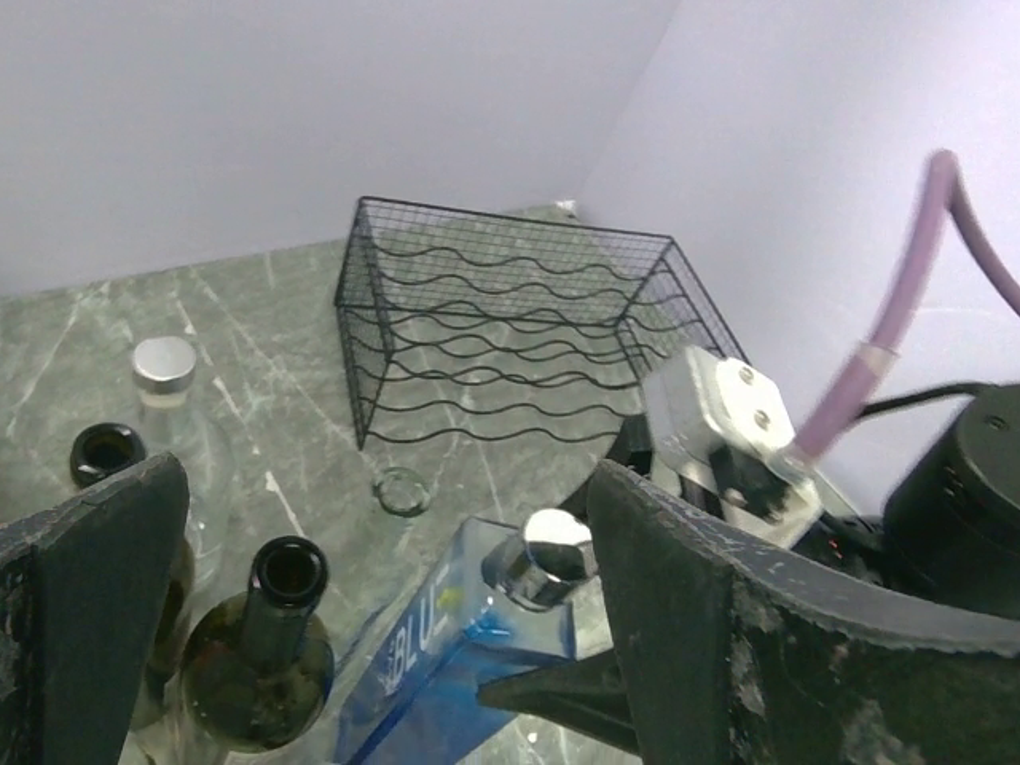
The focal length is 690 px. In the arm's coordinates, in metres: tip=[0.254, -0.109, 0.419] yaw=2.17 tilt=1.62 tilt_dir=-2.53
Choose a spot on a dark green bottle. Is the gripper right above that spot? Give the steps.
Dark green bottle: at (271, 639)
Spot straight below the gripper: below the picture
Offset right in the picture ~ -0.008 m
Offset up in the picture ~ 0.021 m
Picture right, in the arm's axes = (cos(yaw), sin(yaw)) = (cos(2.17), sin(2.17)) = (-0.564, 0.826)
Picture up, in the arm's axes = (-sin(yaw), cos(yaw)) = (-0.826, -0.564)
Move = offset right * picture right + offset up * picture up = -0.008 * (-0.564, 0.826) + 0.021 * (-0.826, -0.564) = (-0.013, -0.018) m
Goal = tip + move = (0.254, -0.109) + (-0.013, -0.018) = (0.241, -0.127) m
Distance to move = sqrt((-0.013)**2 + (-0.018)**2) = 0.022 m
Lined up (within 0.02 m)? 0.022 >= 0.02, so no
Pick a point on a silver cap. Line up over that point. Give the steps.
Silver cap: at (552, 550)
Spot straight below the gripper: below the picture
Offset right in the picture ~ 0.097 m
Offset up in the picture ~ 0.053 m
Picture right, in the arm's axes = (cos(yaw), sin(yaw)) = (cos(2.17), sin(2.17)) = (-0.564, 0.826)
Picture up, in the arm's axes = (-sin(yaw), cos(yaw)) = (-0.826, -0.564)
Move = offset right * picture right + offset up * picture up = 0.097 * (-0.564, 0.826) + 0.053 * (-0.826, -0.564) = (-0.098, 0.050) m
Goal = tip + move = (0.254, -0.109) + (-0.098, 0.050) = (0.156, -0.059) m
Distance to move = sqrt((-0.098)**2 + 0.050**2) = 0.110 m
Already lined up (within 0.02 m)? 0.110 >= 0.02, so no
